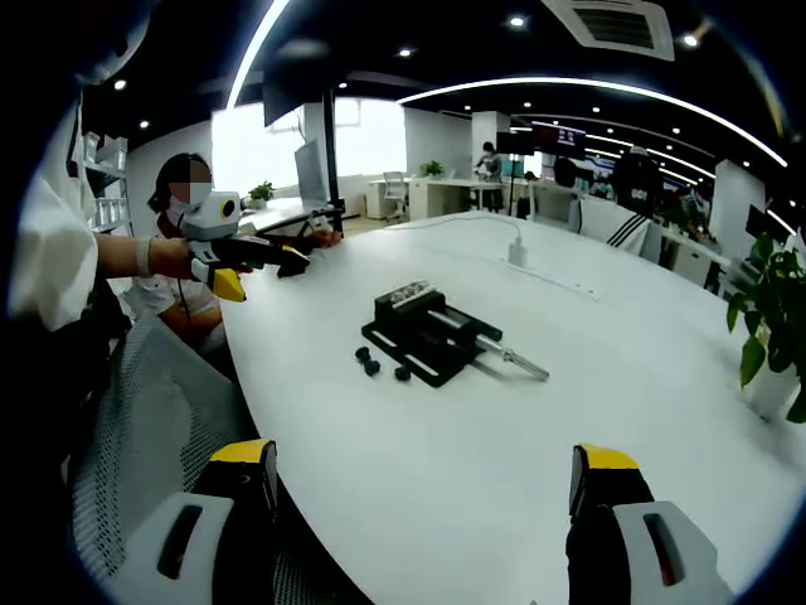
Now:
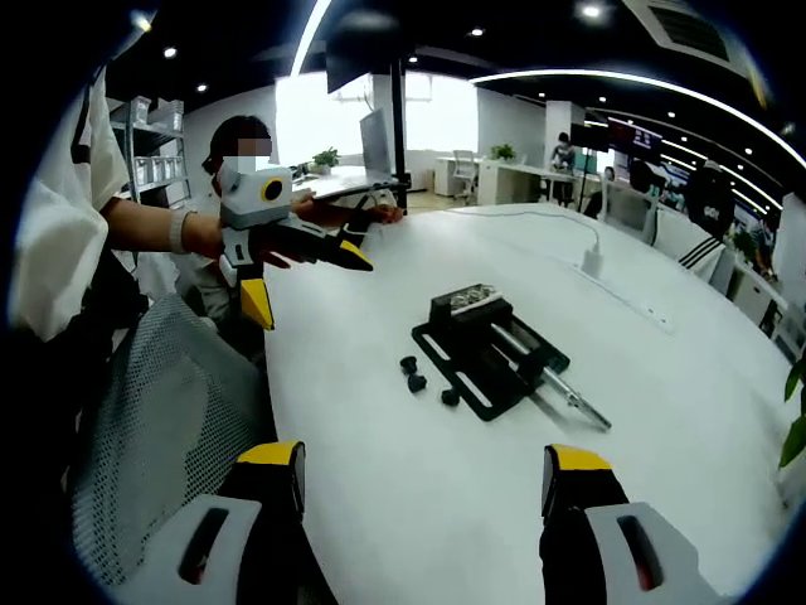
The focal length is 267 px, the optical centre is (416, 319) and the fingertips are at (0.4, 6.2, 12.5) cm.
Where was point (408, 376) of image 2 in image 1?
[363, 364]
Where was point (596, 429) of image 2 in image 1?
[536, 380]
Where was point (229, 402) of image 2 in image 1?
[211, 405]
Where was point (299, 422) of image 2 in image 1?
[273, 413]
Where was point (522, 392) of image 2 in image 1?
[463, 361]
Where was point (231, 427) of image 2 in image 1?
[217, 426]
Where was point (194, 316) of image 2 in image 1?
[171, 333]
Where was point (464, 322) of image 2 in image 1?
[404, 312]
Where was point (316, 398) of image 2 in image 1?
[285, 390]
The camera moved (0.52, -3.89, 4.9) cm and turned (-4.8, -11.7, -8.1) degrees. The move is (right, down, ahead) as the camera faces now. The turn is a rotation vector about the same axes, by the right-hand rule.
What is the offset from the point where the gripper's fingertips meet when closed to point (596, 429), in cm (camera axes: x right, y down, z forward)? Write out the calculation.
Match in image 1: (536, 380)
Lens distortion: too large to triangulate
Estimated depth: about 20.4 cm
Right of the camera: about 17.7 cm
Down from the camera: about 10.8 cm
From the fingertips = (right, down, depth) - fingertips = (17.7, 10.8, 20.4) - (0.4, 6.2, 12.5) = (17.3, 4.6, 7.9) cm
Between the fingers? no
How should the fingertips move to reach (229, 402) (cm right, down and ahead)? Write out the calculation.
Match in image 1: (211, 405)
Lens distortion: too large to triangulate
Estimated depth: about 22.5 cm
Right of the camera: about -20.0 cm
Down from the camera: about 8.9 cm
From the fingertips = (right, down, depth) - fingertips = (-20.0, 8.9, 22.5) - (0.4, 6.2, 12.5) = (-20.4, 2.7, 10.0) cm
Between the fingers? no
